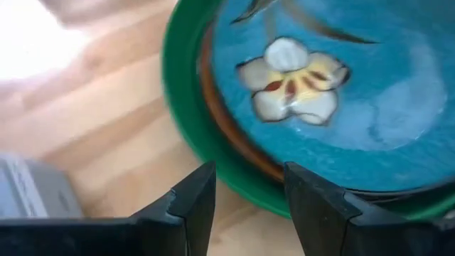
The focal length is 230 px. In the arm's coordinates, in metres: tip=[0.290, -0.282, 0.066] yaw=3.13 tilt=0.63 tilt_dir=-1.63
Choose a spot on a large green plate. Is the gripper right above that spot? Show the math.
Large green plate: pixel (239, 173)
Going straight down, the gripper lands at: (243, 177)
Error right in the image ~ -0.003 m
Error up in the image ~ 0.003 m
Image right, in the arm's axes = (cos(yaw), sin(yaw)) = (cos(3.13), sin(3.13)) = (-1.000, 0.012)
Image up, in the arm's axes = (-sin(yaw), cos(yaw)) = (-0.012, -1.000)
Move = error right * image right + error up * image up = -0.003 * (-1.000, 0.012) + 0.003 * (-0.012, -1.000) = (0.003, -0.003) m
New position = tip + move = (0.290, -0.282) + (0.003, -0.003) = (0.293, -0.285) m
Distance to move = sqrt(0.003**2 + (-0.003)**2) = 0.004 m
Lined up (within 0.02 m)? 0.004 < 0.02, so yes
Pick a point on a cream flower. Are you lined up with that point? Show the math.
Cream flower: pixel (293, 77)
Going straight down, the gripper lands at: (243, 177)
Error right in the image ~ 0.040 m
Error up in the image ~ 0.076 m
Image right, in the arm's axes = (cos(yaw), sin(yaw)) = (cos(3.13), sin(3.13)) = (-1.000, 0.012)
Image up, in the arm's axes = (-sin(yaw), cos(yaw)) = (-0.012, -1.000)
Move = error right * image right + error up * image up = 0.040 * (-1.000, 0.012) + 0.076 * (-0.012, -1.000) = (-0.041, -0.076) m
New position = tip + move = (0.290, -0.282) + (-0.041, -0.076) = (0.249, -0.358) m
Distance to move = sqrt((-0.041)**2 + (-0.076)**2) = 0.086 m
Lined up (within 0.02 m)? 0.086 >= 0.02, so no
